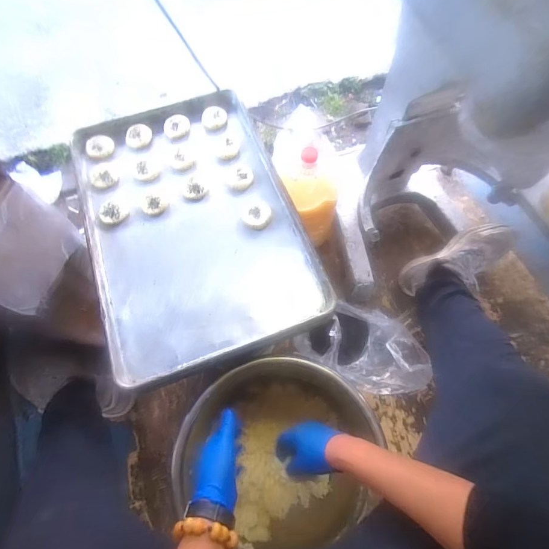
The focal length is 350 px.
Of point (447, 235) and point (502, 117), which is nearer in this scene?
point (502, 117)

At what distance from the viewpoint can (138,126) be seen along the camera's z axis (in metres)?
0.779

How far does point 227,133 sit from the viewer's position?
799 millimetres

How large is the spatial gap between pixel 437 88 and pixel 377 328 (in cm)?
54.9

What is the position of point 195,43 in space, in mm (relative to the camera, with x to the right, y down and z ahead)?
(-475, -1403, 2061)

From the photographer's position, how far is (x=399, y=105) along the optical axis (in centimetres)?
70.3

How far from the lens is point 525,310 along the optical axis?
0.939 meters

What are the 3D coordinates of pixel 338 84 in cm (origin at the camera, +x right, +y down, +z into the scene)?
(40.4, -120.9, 217.5)

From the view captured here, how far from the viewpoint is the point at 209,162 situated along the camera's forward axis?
77.5cm

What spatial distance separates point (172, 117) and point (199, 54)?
1.699 meters

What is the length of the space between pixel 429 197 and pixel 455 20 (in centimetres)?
55.1

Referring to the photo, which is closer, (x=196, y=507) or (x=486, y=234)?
(x=196, y=507)

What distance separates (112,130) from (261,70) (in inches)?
71.02

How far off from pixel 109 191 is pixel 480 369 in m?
0.780

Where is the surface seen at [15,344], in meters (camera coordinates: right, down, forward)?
(-0.459, 0.124, 0.623)

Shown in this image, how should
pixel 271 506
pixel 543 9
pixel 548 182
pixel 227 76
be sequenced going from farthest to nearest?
1. pixel 227 76
2. pixel 548 182
3. pixel 271 506
4. pixel 543 9

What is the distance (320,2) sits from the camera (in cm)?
202.5

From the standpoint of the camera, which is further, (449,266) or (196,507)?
(449,266)

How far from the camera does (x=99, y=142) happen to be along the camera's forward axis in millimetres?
754

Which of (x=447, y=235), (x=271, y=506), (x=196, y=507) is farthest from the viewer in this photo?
(x=447, y=235)

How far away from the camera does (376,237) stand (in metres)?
0.759

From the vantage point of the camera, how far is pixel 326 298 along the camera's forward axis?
62.5 cm

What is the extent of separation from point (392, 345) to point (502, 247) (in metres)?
0.395
